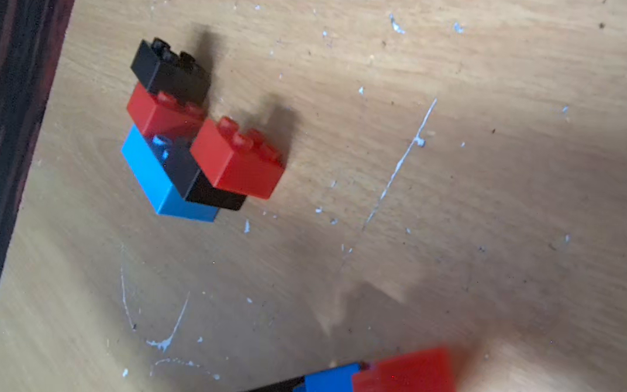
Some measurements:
1. Of the surface at (621, 360) and the surface at (16, 283), which sits deeper in the scene? Use a full sentence.
Ranking the surface at (621, 360) and the surface at (16, 283) by depth, the farther comes out as the surface at (16, 283).
2. Of the surface at (244, 45) and the surface at (203, 182), which sits deeper in the scene? Use a full sentence.
Ranking the surface at (244, 45) and the surface at (203, 182) by depth, the farther comes out as the surface at (244, 45).
3. Of the surface at (153, 309) and the surface at (346, 70), which sits deeper in the scene? Use a full sentence.
Ranking the surface at (153, 309) and the surface at (346, 70) by depth, the farther comes out as the surface at (153, 309).
